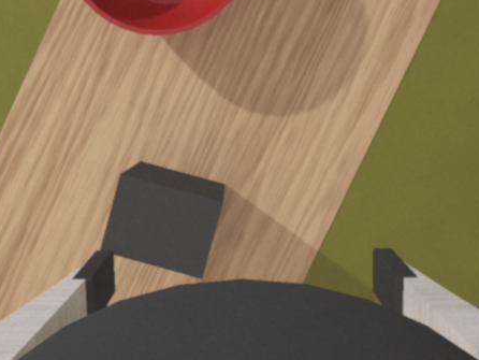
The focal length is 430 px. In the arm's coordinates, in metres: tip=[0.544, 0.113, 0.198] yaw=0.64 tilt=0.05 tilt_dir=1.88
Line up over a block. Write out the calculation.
Block: pixel (164, 218)
Where the gripper would land: (237, 189)
Offset right in the image ≈ -0.041 m
Offset up in the image ≈ -0.005 m
Image right, in the arm's axes = (cos(yaw), sin(yaw)) = (cos(0.64), sin(0.64)) = (0.802, 0.597)
Image up, in the arm's axes = (-sin(yaw), cos(yaw)) = (-0.597, 0.802)
Move = offset right * image right + offset up * image up = -0.041 * (0.802, 0.597) + (-0.005) * (-0.597, 0.802) = (-0.030, -0.028) m
New position = tip + move = (0.544, 0.113) + (-0.030, -0.028) = (0.514, 0.085) m
Length of the move = sqrt((-0.030)^2 + (-0.028)^2) = 0.041 m
Lined up already (within 0.02 m)? 0.041 >= 0.02, so no
